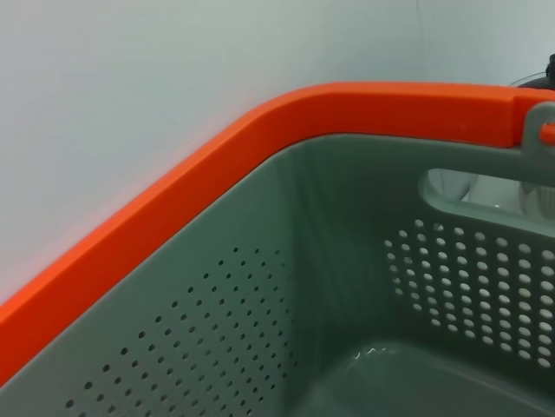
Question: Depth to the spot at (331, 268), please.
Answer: 0.309 m

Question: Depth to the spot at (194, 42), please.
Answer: 0.227 m

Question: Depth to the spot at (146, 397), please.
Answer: 0.253 m

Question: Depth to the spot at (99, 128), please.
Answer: 0.210 m

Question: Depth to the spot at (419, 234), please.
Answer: 0.273 m

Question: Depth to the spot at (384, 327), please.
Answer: 0.342 m

